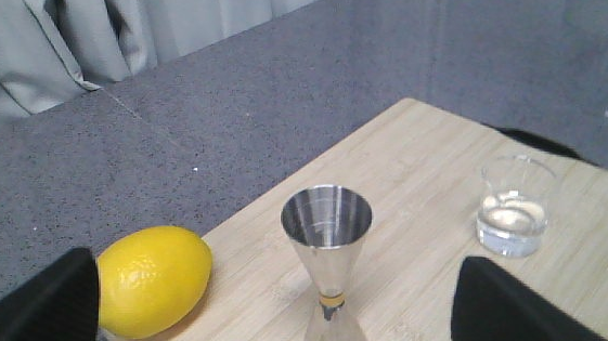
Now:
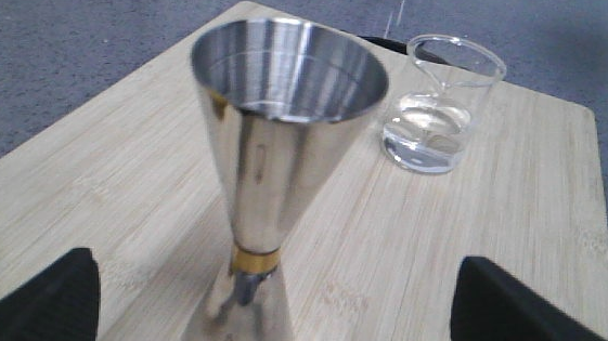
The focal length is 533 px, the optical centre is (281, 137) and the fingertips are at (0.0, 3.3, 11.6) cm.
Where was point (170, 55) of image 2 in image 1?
[339, 148]
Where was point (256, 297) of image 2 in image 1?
[332, 319]
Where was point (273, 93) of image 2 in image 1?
[327, 219]
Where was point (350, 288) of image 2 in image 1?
[414, 326]
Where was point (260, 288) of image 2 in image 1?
[334, 314]
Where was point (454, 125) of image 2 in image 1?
[532, 220]
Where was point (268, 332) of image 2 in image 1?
[342, 339]
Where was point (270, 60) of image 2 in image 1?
[323, 203]
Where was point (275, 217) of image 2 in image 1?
[334, 281]
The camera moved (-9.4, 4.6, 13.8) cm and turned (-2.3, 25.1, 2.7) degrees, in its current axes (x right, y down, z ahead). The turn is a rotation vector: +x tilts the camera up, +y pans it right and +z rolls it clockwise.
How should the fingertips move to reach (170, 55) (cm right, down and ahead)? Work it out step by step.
Same point in image 1: (339, 148)
Lens distortion: small
Corrected for the turn = (339, 148) rotated by (2.3, -25.1, -2.7) degrees = (99, 129)
Shift in y = 129 − 55 = 74 px
Pixels from centre = 129 − 137 = -8 px
Depth = (focal length × move down − pixels from centre × move ahead) ÷ shift = (533 × 4.6 − (-8) × 13.8) ÷ 74 = (2451.8 − (-110.4)) ÷ 74 = 2562.2 ÷ 74 = 34.6 cm
Right of the camera = (x − centre x) × depth ÷ focal length = (170 − 281) × 34.6 ÷ 533 = -7.2 cm
Down from the camera = (y − centre y) × depth ÷ focal length = (55 − 137) × 34.6 ÷ 533 = -5.3 cm
From the fingertips = (right, down, depth) − fingertips = (-7.2, -5.3, 34.6) − (0.0, 3.3, 11.6) = (-7.2, -8.6, 23.0) cm
Would the fingertips close on that exact spot? no
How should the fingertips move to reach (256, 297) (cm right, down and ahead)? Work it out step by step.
Same point in image 1: (332, 319)
Lens distortion: small
Corrected for the turn = (332, 319) rotated by (2.3, -25.1, -2.7) degrees = (101, 307)
Shift in x = 101 − 256 = -155 px
Pixels from centre = 101 − 281 = -180 px
Depth = (focal length × move right − pixels from centre × move ahead) ÷ shift = (533 × (-9.4) − (-180) × 13.8) ÷ (-155) = (-5010.2 − (-2484)) ÷ (-155) = -2526.2 ÷ (-155) = 16.3 cm
Right of the camera = (x − centre x) × depth ÷ focal length = (256 − 281) × 16.3 ÷ 533 = -0.8 cm
Down from the camera = (y − centre y) × depth ÷ focal length = (297 − 137) × 16.3 ÷ 533 = 4.9 cm
From the fingertips = (right, down, depth) − fingertips = (-0.8, 4.9, 16.3) − (0.0, 3.3, 11.6) = (-0.8, 1.6, 4.7) cm
Would the fingertips close on that exact spot? no
